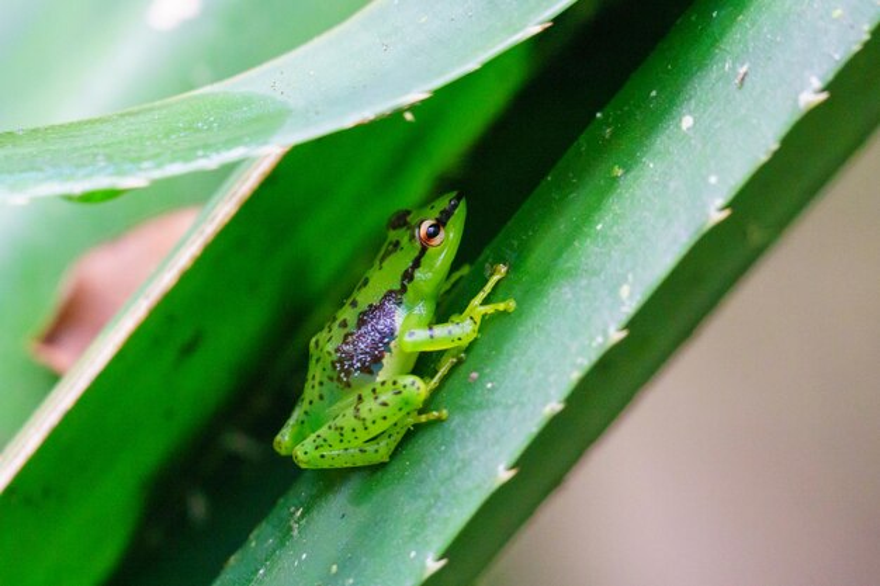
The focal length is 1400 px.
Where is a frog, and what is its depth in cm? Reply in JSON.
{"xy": [387, 344], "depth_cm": 12.0}
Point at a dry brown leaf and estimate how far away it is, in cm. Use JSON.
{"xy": [106, 285], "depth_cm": 12.3}
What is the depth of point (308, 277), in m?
0.106
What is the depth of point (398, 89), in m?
0.081
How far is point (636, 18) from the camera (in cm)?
9.9
